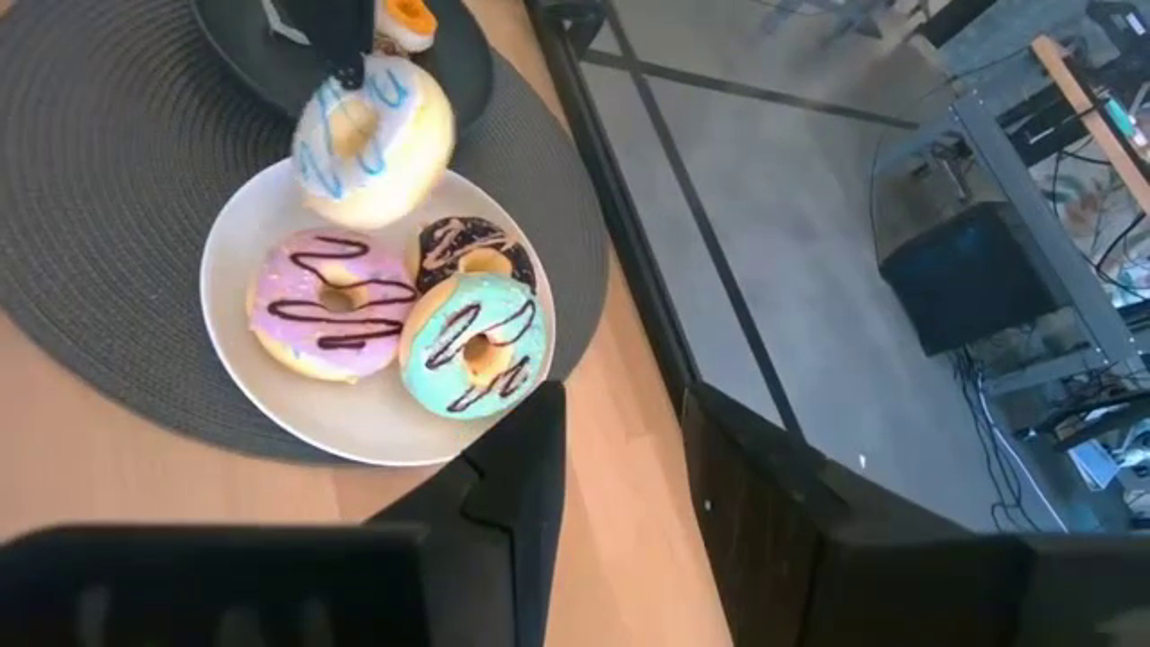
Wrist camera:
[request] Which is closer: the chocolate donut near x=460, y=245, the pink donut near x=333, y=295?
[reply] pink donut
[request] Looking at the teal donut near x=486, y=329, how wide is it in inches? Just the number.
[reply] 3
